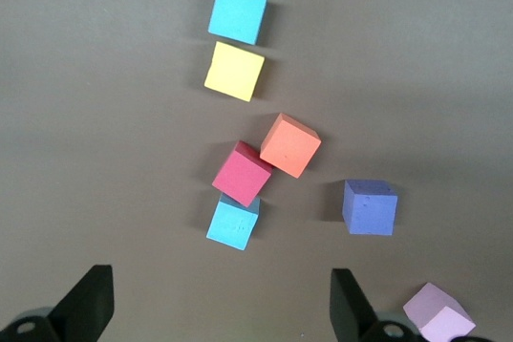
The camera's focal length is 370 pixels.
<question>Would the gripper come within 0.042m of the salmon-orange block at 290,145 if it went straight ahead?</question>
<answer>Nope.</answer>
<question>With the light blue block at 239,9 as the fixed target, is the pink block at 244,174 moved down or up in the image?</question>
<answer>Up.</answer>
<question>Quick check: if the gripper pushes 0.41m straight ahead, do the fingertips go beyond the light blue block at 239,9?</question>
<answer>Yep.</answer>
